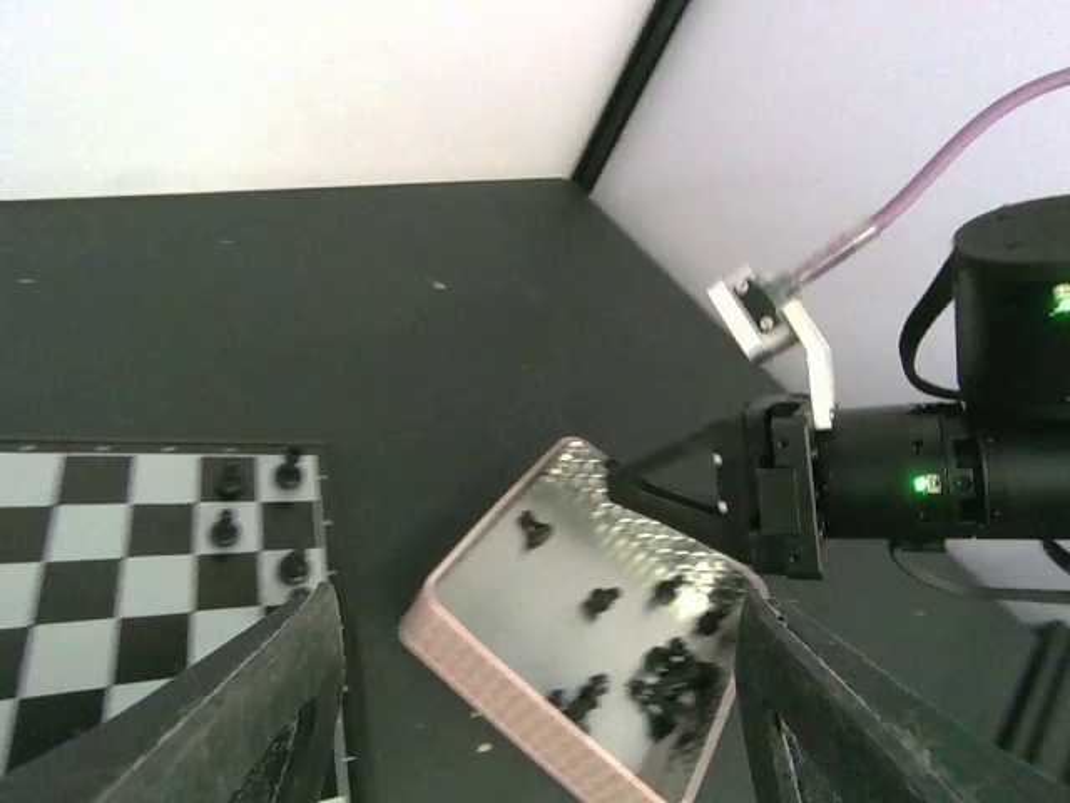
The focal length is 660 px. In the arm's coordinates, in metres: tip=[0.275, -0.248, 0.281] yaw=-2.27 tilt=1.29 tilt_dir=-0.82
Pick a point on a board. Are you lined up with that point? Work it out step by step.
Board: at (121, 593)
Where the gripper would land if lowered straight down: below the picture
Error right in the picture ≈ -0.113 m
Error up in the picture ≈ 0.116 m
Picture right, in the arm's axes = (cos(yaw), sin(yaw)) = (cos(-2.27), sin(-2.27)) = (-0.644, -0.765)
Picture up, in the arm's axes = (-sin(yaw), cos(yaw)) = (0.765, -0.644)
Move = error right × picture right + error up × picture up = -0.113 × (-0.644, -0.765) + 0.116 × (0.765, -0.644) = (0.162, 0.012) m
New position = tip + move = (0.275, -0.248) + (0.162, 0.012) = (0.437, -0.236) m
Length of the move = √(0.162² + 0.012²) = 0.162 m
Lined up (within 0.02 m)? 0.162 ≥ 0.02, so no
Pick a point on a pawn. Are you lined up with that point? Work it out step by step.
Pawn: at (224, 531)
Where the gripper would land if lowered straight down: below the picture
Error right in the picture ≈ -0.080 m
Error up in the picture ≈ 0.154 m
Picture right, in the arm's axes = (cos(yaw), sin(yaw)) = (cos(-2.27), sin(-2.27)) = (-0.644, -0.765)
Picture up, in the arm's axes = (-sin(yaw), cos(yaw)) = (0.765, -0.644)
Move = error right × picture right + error up × picture up = -0.080 × (-0.644, -0.765) + 0.154 × (0.765, -0.644) = (0.169, -0.038) m
New position = tip + move = (0.275, -0.248) + (0.169, -0.038) = (0.444, -0.286) m
Length of the move = √(0.169² + (-0.038)²) = 0.173 m
Lined up (within 0.02 m)? 0.173 ≥ 0.02, so no
